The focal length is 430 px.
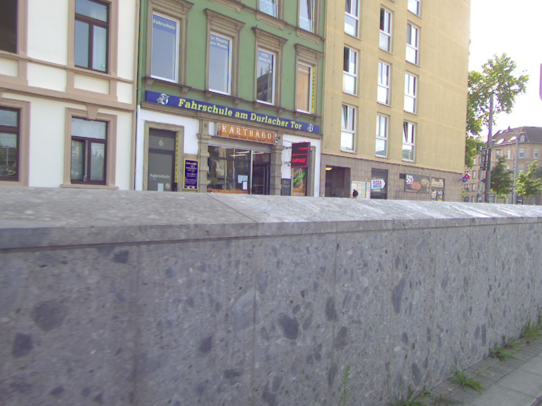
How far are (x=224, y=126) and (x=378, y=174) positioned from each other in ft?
35.0

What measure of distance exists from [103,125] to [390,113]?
16008 millimetres

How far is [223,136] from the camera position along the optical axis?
16.2 meters

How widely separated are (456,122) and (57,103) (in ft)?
83.2

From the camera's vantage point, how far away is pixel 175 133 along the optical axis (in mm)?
14775

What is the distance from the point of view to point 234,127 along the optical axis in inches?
632

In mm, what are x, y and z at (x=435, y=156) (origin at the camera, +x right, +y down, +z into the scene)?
(10051, -2741, 27536)

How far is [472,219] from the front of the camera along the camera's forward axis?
3712mm

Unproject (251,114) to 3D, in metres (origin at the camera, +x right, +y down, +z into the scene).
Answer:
(-0.77, -3.27, 16.72)

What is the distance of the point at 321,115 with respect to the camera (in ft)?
64.2

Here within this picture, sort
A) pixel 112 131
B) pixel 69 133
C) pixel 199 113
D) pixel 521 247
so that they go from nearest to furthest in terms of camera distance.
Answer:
pixel 521 247, pixel 69 133, pixel 112 131, pixel 199 113

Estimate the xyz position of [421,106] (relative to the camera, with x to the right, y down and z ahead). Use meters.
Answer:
(8.69, -5.38, 26.05)

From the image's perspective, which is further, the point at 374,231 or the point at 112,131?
the point at 112,131

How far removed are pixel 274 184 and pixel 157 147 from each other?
550cm

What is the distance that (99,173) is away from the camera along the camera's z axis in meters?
13.0

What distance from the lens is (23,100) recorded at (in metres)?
11.1

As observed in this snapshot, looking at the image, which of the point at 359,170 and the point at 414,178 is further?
the point at 414,178

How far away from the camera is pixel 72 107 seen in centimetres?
1207

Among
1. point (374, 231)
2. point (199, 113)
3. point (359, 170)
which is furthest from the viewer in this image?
point (359, 170)

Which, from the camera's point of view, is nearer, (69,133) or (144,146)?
(69,133)

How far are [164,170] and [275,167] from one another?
5.13 metres

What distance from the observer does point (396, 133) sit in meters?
24.2

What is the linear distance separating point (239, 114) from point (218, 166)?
22.3 ft
